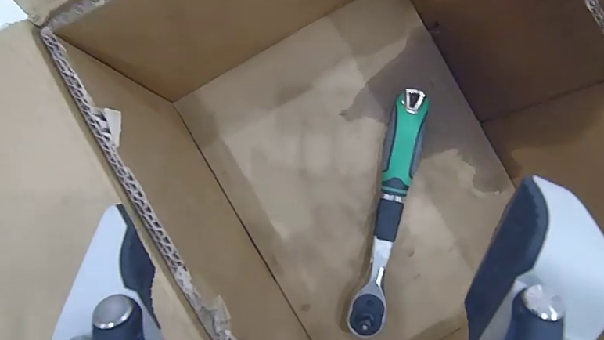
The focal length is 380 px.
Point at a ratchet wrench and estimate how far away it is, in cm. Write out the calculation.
Position in the image: (391, 200)
Endpoints: (362, 337), (413, 87)
Apparent size = sqrt((413 - 362)**2 + (337 - 87)**2) = 255 px
True size ~ 20.1 cm
Distance = focal length * true size / apparent size = 380 * 20.1 / 255 = 30.0 cm
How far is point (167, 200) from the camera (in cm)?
18.7
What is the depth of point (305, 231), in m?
0.313
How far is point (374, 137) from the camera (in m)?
0.318
